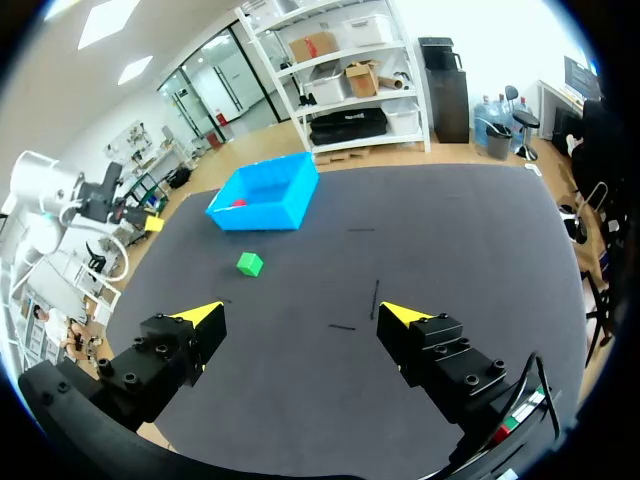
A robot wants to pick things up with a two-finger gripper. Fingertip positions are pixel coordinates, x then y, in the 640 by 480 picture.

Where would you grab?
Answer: [[247, 281], [261, 254]]

